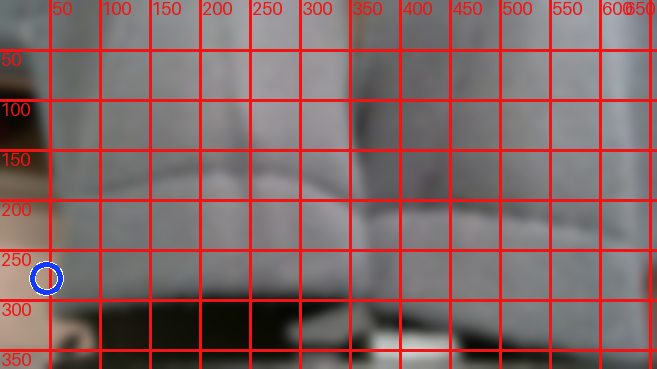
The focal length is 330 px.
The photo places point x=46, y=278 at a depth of 0.83m.
